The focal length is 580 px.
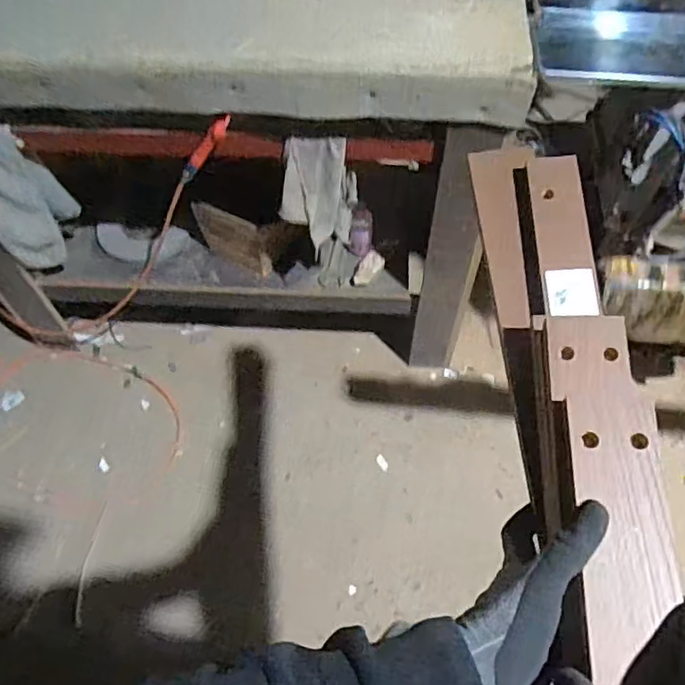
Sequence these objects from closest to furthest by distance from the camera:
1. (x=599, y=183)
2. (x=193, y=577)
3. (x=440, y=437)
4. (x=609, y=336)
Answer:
1. (x=609, y=336)
2. (x=599, y=183)
3. (x=193, y=577)
4. (x=440, y=437)

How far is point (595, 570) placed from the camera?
0.374m

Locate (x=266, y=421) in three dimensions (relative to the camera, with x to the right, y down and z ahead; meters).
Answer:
(-0.212, 0.223, 1.634)

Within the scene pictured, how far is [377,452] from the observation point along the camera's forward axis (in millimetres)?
1590

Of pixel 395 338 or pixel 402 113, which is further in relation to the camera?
pixel 395 338

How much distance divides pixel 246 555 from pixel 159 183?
961mm

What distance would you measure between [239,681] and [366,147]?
0.927 metres

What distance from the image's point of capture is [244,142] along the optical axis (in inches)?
42.71

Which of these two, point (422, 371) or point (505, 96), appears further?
point (422, 371)

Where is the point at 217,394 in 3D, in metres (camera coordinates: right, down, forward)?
(-0.362, 0.149, 1.682)

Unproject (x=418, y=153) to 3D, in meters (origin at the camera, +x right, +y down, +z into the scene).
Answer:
(0.138, -0.343, 1.056)

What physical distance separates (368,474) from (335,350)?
0.371 meters

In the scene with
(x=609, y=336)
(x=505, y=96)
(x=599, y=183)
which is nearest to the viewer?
(x=609, y=336)

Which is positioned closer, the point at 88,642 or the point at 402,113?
the point at 402,113

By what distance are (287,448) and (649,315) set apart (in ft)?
3.472

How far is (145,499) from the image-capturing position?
152.8 cm

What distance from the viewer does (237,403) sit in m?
1.667

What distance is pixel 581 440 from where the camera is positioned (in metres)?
0.408

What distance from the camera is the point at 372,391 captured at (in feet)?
5.456

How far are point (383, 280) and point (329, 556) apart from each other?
2.309 feet

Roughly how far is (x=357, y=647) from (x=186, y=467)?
127.2cm

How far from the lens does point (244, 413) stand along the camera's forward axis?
164.8cm

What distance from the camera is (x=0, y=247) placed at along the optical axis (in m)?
1.410
